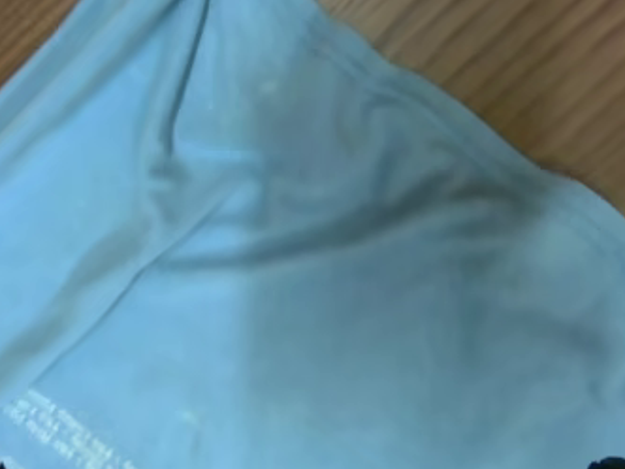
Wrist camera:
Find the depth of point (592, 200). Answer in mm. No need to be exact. I'd say 259 millimetres.
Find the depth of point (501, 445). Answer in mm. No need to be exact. I'd say 288 millimetres.
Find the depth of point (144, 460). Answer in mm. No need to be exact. I'd say 312 millimetres.
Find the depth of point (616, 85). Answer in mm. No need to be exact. I'd say 251 millimetres.
